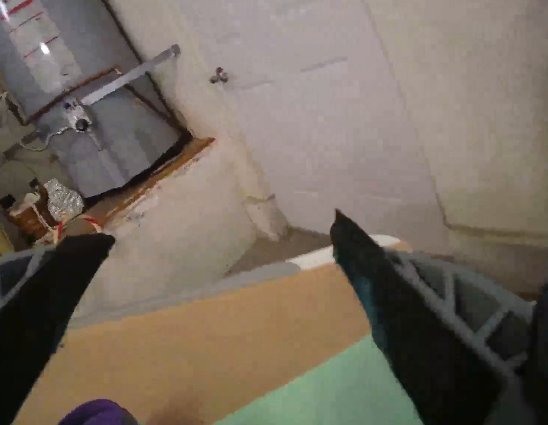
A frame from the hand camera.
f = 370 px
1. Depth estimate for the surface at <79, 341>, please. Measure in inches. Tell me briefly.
The camera sees the surface at <79, 341> at a depth of 17.9 inches.
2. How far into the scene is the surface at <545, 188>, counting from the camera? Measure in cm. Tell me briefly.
Relative to the camera, the surface at <545, 188> sits at a depth of 84.8 centimeters.
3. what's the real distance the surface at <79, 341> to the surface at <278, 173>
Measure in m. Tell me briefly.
Straight-line distance, the surface at <79, 341> to the surface at <278, 173>: 1.286 meters.
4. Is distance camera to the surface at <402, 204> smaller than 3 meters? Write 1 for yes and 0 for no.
1
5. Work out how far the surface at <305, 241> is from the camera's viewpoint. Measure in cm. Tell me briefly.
From the viewpoint of this photo, the surface at <305, 241> is 181.2 centimeters away.
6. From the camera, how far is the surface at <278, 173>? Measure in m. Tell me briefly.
The camera is separated from the surface at <278, 173> by 1.662 meters.
